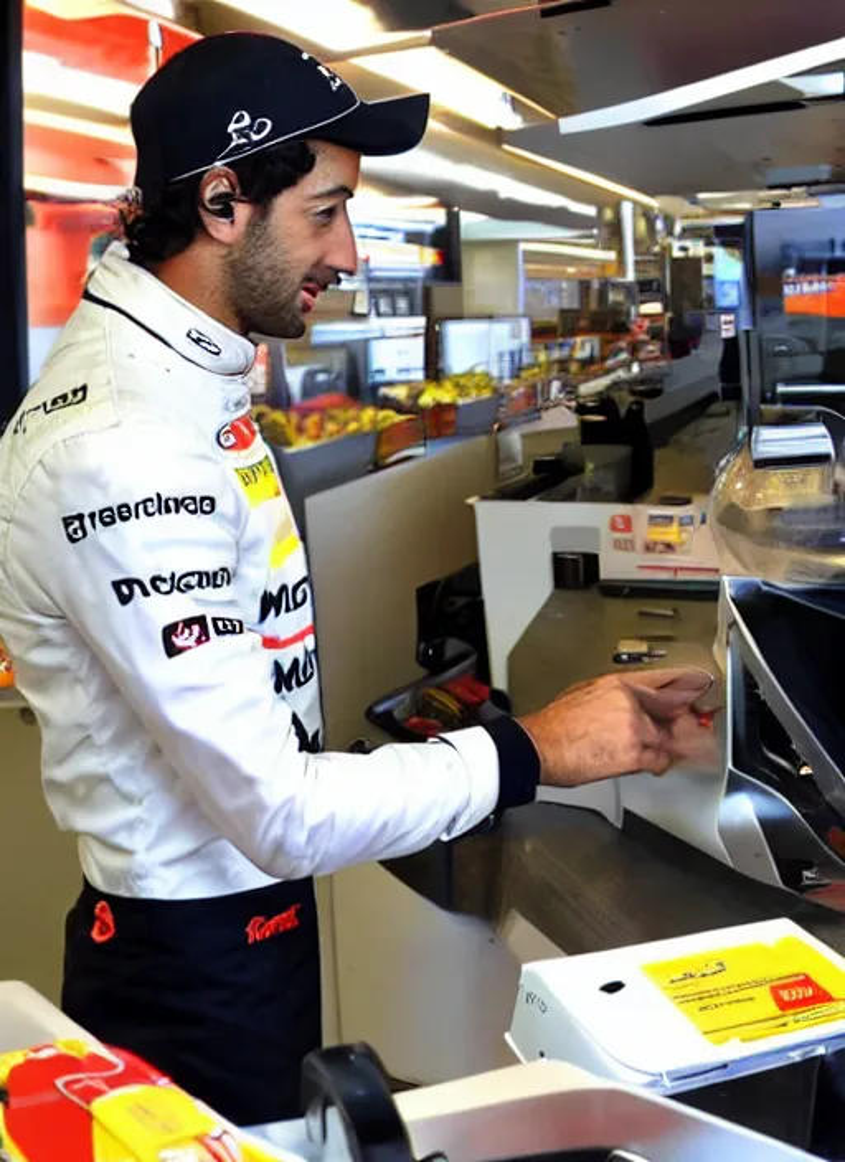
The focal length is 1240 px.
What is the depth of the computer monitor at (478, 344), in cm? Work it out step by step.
Opposite edges: (438, 348), (531, 348)
Physical size ≈ 30.4 cm
Size in pixels = 531 − 438 = 93 px
Distance from the camera = focal length × physical size / size in pixels = 1240 × 30.4 / 93 = 405.3 cm
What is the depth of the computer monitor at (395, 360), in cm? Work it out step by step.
Opposite edges: (367, 360), (424, 360)
Physical size ≈ 16.7 cm
Size in pixels = 424 − 367 = 57 px
Distance from the camera = focal length × physical size / size in pixels = 1240 × 16.7 / 57 = 363.3 cm
